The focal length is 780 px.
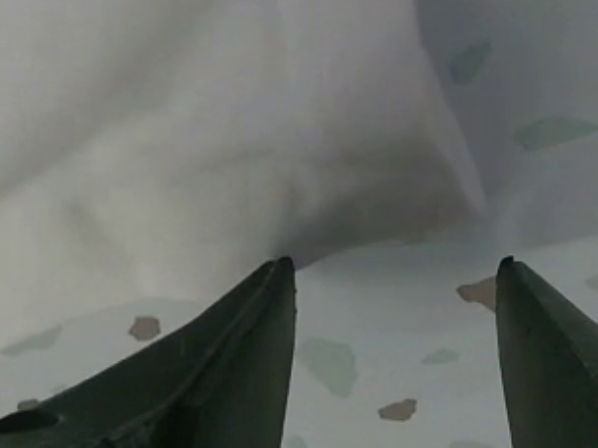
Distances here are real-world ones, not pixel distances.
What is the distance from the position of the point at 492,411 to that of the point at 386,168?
78 millimetres

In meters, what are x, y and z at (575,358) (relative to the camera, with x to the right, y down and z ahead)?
(0.034, 0.017, 0.092)

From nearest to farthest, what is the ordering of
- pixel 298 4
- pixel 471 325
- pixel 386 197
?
pixel 298 4 < pixel 386 197 < pixel 471 325

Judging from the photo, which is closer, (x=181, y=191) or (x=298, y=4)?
(x=298, y=4)

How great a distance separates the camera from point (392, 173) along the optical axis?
0.478 feet

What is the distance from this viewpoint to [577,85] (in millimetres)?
130

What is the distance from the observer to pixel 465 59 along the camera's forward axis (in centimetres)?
13.0

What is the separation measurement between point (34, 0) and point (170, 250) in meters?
0.056

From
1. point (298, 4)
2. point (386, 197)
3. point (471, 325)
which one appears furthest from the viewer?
point (471, 325)

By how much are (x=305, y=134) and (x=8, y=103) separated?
0.174 feet

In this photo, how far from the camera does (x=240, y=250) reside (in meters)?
0.162

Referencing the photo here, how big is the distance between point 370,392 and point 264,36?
93mm

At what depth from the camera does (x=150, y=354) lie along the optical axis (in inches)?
3.96

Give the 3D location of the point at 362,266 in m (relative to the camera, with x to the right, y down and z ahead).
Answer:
(0.014, 0.009, 0.161)

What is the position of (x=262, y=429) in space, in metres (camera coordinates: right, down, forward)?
(-0.005, 0.030, 0.118)

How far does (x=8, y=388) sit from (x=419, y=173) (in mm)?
114

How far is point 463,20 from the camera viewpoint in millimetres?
125

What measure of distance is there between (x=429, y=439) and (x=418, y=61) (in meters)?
0.106

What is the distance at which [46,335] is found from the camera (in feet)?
0.598

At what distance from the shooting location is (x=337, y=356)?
0.589ft

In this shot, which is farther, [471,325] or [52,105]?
[471,325]

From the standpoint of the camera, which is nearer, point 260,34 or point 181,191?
point 260,34

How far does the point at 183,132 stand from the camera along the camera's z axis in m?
0.145
